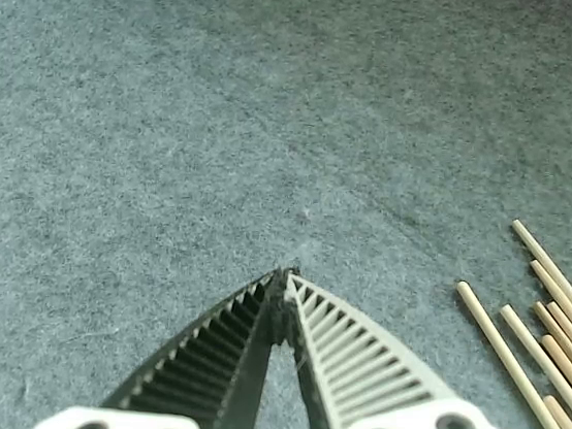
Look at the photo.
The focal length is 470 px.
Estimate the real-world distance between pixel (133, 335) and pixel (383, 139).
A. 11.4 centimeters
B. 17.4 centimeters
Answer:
B
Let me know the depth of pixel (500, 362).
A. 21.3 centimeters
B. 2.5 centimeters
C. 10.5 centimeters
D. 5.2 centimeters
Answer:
A
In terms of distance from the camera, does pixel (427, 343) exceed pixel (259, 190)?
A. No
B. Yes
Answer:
A
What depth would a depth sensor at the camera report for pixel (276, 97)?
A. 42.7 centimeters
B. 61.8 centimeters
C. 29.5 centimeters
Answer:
C
